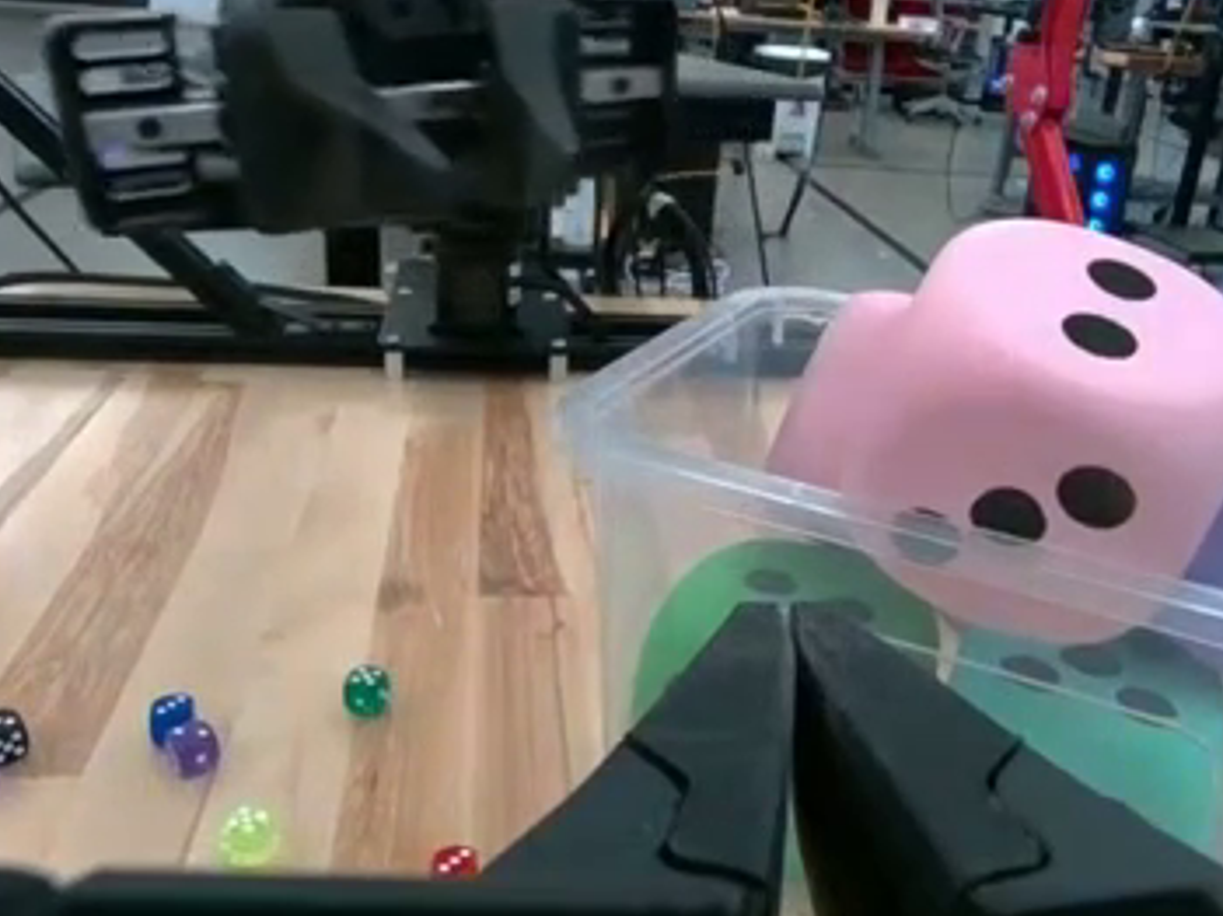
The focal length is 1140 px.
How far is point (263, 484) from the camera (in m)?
0.585
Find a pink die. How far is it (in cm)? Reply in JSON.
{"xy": [1032, 410], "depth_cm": 24.9}
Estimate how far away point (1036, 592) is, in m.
0.262
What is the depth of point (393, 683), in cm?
44.3
